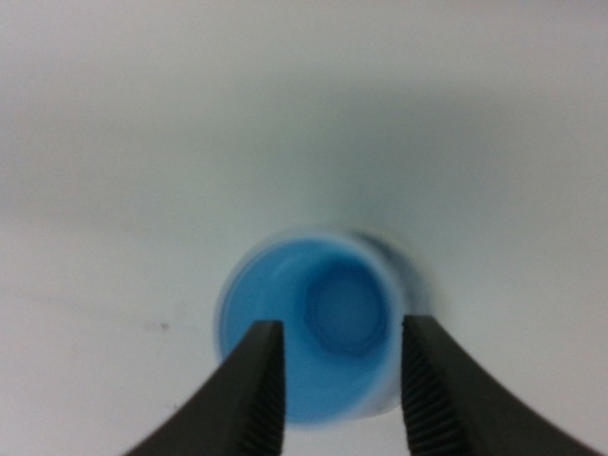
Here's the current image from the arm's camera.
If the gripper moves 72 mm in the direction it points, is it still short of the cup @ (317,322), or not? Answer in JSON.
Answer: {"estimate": true}
